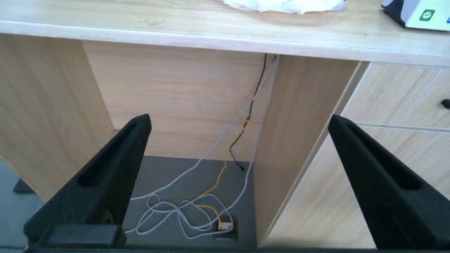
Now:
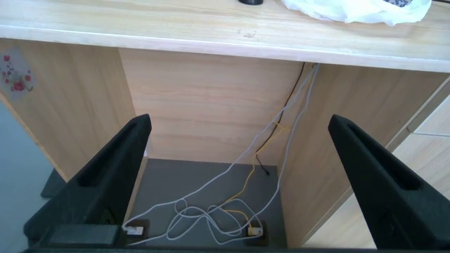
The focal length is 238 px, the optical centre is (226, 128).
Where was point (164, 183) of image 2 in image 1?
[138, 179]
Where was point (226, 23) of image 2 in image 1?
[136, 12]
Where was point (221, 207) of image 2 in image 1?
[193, 202]
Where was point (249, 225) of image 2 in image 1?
[218, 220]
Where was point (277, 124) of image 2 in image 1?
[247, 120]
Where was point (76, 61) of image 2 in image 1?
[26, 54]
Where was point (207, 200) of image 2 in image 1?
[180, 195]
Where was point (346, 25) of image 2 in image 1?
[262, 15]
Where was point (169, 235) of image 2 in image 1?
[139, 230]
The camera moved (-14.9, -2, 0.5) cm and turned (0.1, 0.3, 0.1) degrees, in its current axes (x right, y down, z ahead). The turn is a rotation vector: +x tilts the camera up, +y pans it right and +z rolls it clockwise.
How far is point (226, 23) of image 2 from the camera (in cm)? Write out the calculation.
In image 1: (136, 12)
Lens distortion: small
Corrected for the turn = (136, 12) rotated by (-0.1, -0.3, -0.1) degrees = (134, 12)
Parallax in x = 134 − 226 = -92 px
Pixels from centre = 134 − 226 = -92 px
Depth = (focal length × move right − pixels from centre × move ahead) ÷ parallax = (238 × (-14.9) − (-92) × 0.5) ÷ (-92) = (-3546.2 − (-46)) ÷ (-92) = -3500.2 ÷ (-92) = 38.0 cm
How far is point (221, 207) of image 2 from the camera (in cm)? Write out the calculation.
In image 1: (193, 202)
Lens distortion: small
Corrected for the turn = (193, 202) rotated by (-0.1, -0.3, -0.1) degrees = (192, 203)
Parallax in x = 192 − 221 = -29 px
Pixels from centre = 192 − 226 = -34 px
Depth = (focal length × move right − pixels from centre × move ahead) ÷ parallax = (238 × (-14.9) − (-34) × 0.5) ÷ (-29) = (-3546.2 − (-17)) ÷ (-29) = -3529.2 ÷ (-29) = 121.7 cm
